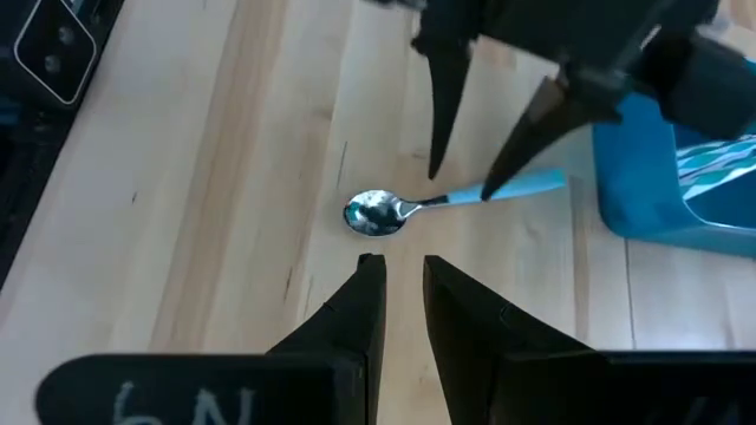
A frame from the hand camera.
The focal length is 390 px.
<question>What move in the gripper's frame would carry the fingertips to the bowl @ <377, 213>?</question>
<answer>1.0 cm left; 2.6 cm down; 11.9 cm forward</answer>
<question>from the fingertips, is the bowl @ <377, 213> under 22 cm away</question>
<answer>yes</answer>
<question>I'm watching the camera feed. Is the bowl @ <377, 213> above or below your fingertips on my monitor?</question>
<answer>above</answer>
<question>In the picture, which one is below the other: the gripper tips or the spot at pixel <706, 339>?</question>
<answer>the spot at pixel <706, 339></answer>
